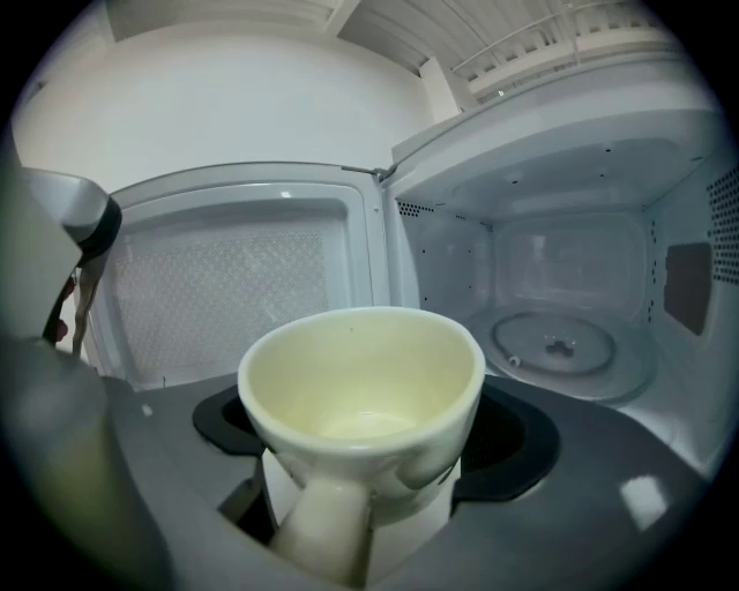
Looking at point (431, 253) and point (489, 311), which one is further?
point (489, 311)

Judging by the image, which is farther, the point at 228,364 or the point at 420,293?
the point at 420,293

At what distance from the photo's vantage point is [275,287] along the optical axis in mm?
140

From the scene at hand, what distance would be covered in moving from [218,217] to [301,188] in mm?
74

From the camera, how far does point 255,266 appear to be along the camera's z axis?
0.131 m

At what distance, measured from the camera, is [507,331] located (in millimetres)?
205

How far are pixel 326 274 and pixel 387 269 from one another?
0.202 ft

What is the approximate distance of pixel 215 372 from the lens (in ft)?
0.406

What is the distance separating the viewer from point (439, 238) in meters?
0.220

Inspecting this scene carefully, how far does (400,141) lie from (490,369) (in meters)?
1.201

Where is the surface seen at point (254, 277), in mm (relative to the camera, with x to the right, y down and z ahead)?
(-96, -12, 131)

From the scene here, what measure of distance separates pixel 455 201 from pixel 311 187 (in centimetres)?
16.2

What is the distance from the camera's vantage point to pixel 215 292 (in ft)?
0.382

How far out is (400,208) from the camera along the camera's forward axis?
0.168 m

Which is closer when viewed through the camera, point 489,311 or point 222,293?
point 222,293

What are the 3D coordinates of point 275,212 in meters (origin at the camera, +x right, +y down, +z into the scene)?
(-0.080, -0.067, 0.131)

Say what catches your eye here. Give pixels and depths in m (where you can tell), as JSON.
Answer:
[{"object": "pale yellow cup", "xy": [364, 398]}, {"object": "glass turntable", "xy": [562, 343]}, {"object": "microwave door", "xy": [225, 278], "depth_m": 0.120}]

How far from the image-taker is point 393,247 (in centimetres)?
17.3
